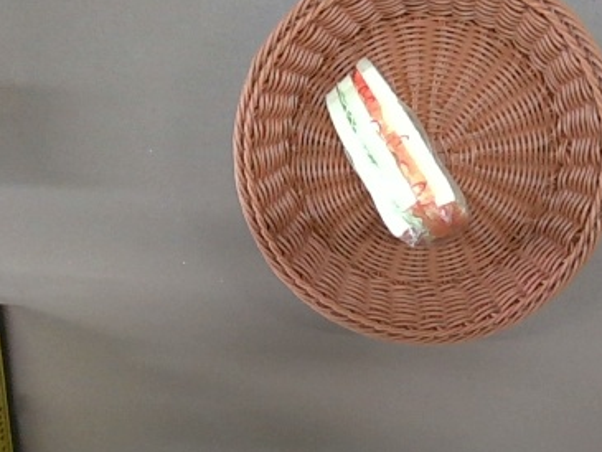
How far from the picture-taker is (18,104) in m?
0.585

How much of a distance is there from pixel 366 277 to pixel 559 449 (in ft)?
0.820

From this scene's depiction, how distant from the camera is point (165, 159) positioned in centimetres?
57.3

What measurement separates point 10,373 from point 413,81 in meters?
0.463

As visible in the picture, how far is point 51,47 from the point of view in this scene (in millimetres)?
571

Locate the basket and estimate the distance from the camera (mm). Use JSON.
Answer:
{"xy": [546, 236], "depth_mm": 501}

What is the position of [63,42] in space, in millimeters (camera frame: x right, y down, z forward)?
(-191, -148, 569)

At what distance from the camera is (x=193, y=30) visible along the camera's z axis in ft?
1.798

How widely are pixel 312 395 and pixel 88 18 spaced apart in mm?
372

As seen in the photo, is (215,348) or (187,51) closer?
(187,51)

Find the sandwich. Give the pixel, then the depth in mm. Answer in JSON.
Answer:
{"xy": [396, 157], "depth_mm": 436}

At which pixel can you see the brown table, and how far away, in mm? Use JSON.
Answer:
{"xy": [53, 329], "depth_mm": 622}

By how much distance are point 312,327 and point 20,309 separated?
271 millimetres

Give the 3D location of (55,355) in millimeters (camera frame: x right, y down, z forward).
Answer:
(-229, 123, 627)

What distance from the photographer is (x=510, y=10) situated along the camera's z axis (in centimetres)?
46.3

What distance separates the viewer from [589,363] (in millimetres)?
542

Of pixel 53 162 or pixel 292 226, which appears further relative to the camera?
pixel 53 162

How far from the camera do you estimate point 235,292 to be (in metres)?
0.586

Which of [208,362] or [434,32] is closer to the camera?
[434,32]

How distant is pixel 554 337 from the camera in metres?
0.543
